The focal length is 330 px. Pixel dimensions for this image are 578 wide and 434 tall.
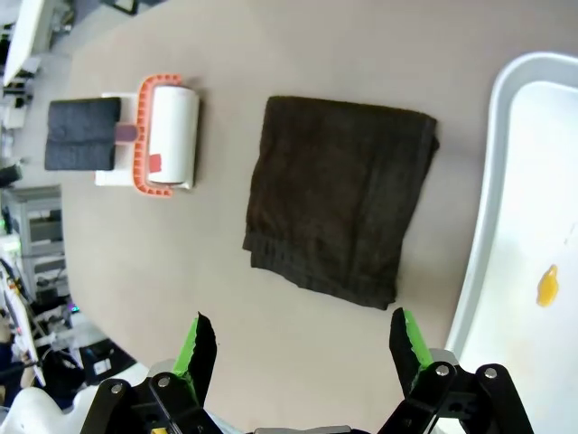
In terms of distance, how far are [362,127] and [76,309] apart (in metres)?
2.226

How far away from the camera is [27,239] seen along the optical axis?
4.672 feet

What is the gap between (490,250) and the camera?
216 mm

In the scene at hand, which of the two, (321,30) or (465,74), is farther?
(321,30)

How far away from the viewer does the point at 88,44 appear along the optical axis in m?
0.514

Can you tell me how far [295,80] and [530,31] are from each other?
217 mm

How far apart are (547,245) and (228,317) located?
33.3 centimetres

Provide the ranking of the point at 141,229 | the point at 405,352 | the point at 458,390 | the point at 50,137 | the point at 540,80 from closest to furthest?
the point at 458,390
the point at 405,352
the point at 540,80
the point at 50,137
the point at 141,229

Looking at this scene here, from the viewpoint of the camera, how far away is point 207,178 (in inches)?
14.38

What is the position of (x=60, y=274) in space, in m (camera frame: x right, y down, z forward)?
(-1.528, 0.347, 1.822)

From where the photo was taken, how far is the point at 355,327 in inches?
11.39

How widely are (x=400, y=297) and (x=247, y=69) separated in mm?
268

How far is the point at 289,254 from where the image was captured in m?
0.303

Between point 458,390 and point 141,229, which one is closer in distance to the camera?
point 458,390

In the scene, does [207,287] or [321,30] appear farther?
[207,287]

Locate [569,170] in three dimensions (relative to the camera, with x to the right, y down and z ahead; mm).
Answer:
(206, -38, 178)

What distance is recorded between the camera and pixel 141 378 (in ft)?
2.080

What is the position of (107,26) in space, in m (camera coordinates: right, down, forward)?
(-1.339, -1.440, 1.869)

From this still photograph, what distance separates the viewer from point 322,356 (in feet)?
1.022

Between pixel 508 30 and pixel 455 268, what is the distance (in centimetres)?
19.8

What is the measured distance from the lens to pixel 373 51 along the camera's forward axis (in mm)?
249

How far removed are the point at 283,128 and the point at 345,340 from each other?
205mm

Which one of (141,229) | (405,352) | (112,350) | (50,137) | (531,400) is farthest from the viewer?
(112,350)
